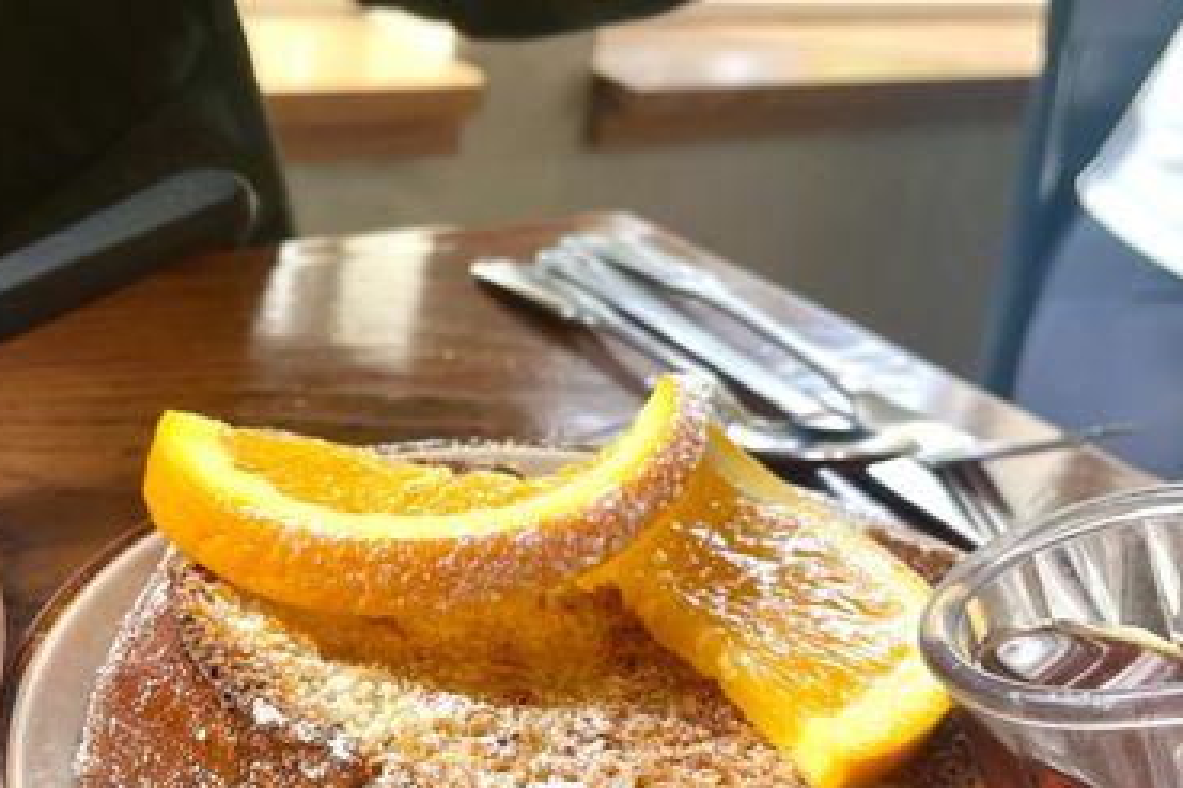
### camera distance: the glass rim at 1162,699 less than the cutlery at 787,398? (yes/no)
yes

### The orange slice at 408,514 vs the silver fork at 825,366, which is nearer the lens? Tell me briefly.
Going with the orange slice.

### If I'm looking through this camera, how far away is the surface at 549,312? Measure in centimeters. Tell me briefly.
Around 49.8 cm.

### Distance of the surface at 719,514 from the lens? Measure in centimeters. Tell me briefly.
33.1 cm, roughly.

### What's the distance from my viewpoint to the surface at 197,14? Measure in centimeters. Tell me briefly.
Close to 55.0 cm.

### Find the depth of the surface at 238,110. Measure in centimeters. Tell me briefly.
About 56.7 cm from the camera.

